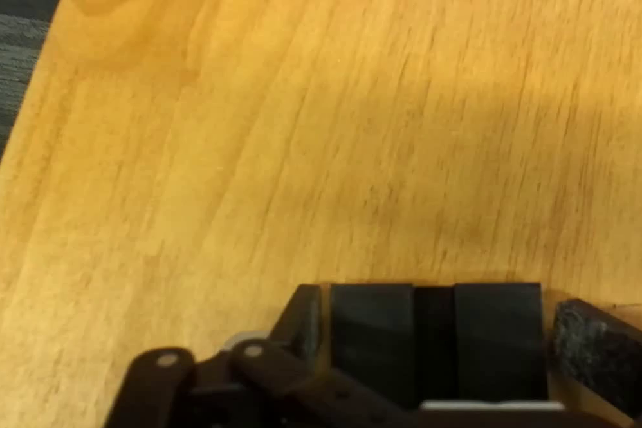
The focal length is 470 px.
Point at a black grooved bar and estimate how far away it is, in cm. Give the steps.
Location: (375, 334)
Edge pixels: (329, 346), (415, 344)
Apparent span = sqrt((415 - 329)^2 + (346 - 344)^2) = 86 px
Physical span ≈ 2.6 cm
Depth = focal length * physical span / apparent span = 470 * 2.6 / 86 = 14.2 cm
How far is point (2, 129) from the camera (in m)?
1.145
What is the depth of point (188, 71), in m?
0.178
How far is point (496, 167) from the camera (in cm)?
16.2
